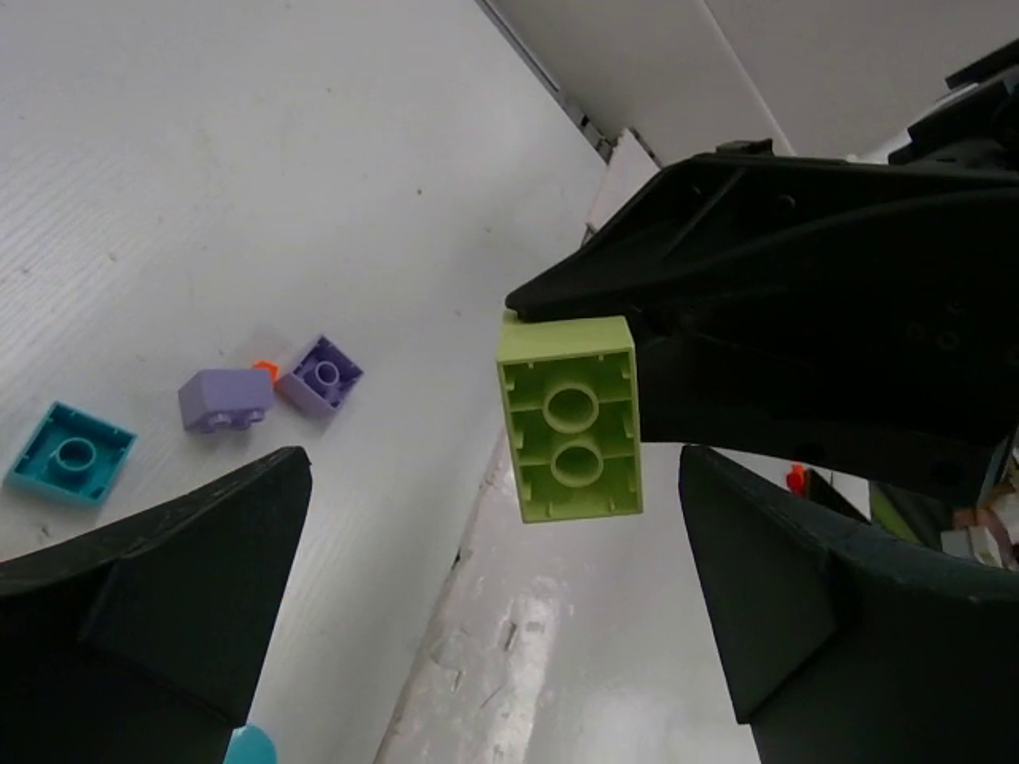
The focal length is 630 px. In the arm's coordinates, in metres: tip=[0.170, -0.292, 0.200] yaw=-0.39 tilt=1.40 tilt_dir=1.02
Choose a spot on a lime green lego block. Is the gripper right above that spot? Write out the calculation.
Lime green lego block: pixel (567, 373)
Going straight down, the gripper lands at: (215, 566)
Gap right in the picture ~ 0.005 m
Gap up in the picture ~ 0.016 m
Picture right, in the arm's axes = (cos(yaw), sin(yaw)) = (cos(-0.39), sin(-0.39)) = (0.925, -0.380)
Picture up, in the arm's axes = (-sin(yaw), cos(yaw)) = (0.380, 0.925)
Move = gap right * picture right + gap up * picture up = 0.005 * (0.925, -0.380) + 0.016 * (0.380, 0.925) = (0.011, 0.013) m
Target = tip + move = (0.170, -0.292) + (0.011, 0.013) = (0.181, -0.279) m
Length of the move = sqrt(0.011**2 + 0.013**2) = 0.017 m
Lined up (within 0.02 m)? 0.017 < 0.02, so yes
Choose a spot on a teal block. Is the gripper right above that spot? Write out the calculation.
Teal block: pixel (72, 457)
Going straight down, the gripper lands at: (215, 566)
Gap right in the picture ~ -0.067 m
Gap up in the picture ~ 0.032 m
Picture right, in the arm's axes = (cos(yaw), sin(yaw)) = (cos(-0.39), sin(-0.39)) = (0.925, -0.380)
Picture up, in the arm's axes = (-sin(yaw), cos(yaw)) = (0.380, 0.925)
Move = gap right * picture right + gap up * picture up = -0.067 * (0.925, -0.380) + 0.032 * (0.380, 0.925) = (-0.050, 0.055) m
Target = tip + move = (0.170, -0.292) + (-0.050, 0.055) = (0.120, -0.237) m
Length of the move = sqrt((-0.050)**2 + 0.055**2) = 0.074 m
Lined up (within 0.02 m)? 0.074 >= 0.02, so no
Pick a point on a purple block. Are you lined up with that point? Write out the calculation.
Purple block: pixel (220, 398)
Going straight down, the gripper lands at: (215, 566)
Gap right in the picture ~ -0.022 m
Gap up in the picture ~ 0.066 m
Picture right, in the arm's axes = (cos(yaw), sin(yaw)) = (cos(-0.39), sin(-0.39)) = (0.925, -0.380)
Picture up, in the arm's axes = (-sin(yaw), cos(yaw)) = (0.380, 0.925)
Move = gap right * picture right + gap up * picture up = -0.022 * (0.925, -0.380) + 0.066 * (0.380, 0.925) = (0.005, 0.069) m
Target = tip + move = (0.170, -0.292) + (0.005, 0.069) = (0.175, -0.223) m
Length of the move = sqrt(0.005**2 + 0.069**2) = 0.069 m
Lined up (within 0.02 m)? 0.069 >= 0.02, so no
